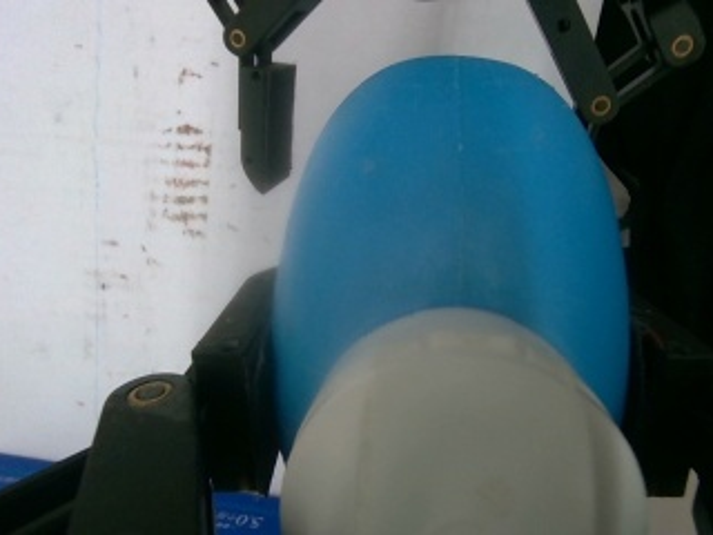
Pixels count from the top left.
From the white cap at (466, 435), how far is the blue bottle at (455, 248), in inches? Digits only.
1.1
What depth would a depth sensor at the camera report for the blue bottle at (455, 248), in inches? Digits only.
2.8
Find the depth of the white cap at (466, 435). Report lengths in inches. Digits only.
2.1
Estimate how far from the lens point (12, 72) is. Report lengths in inches. Digits only.
12.7
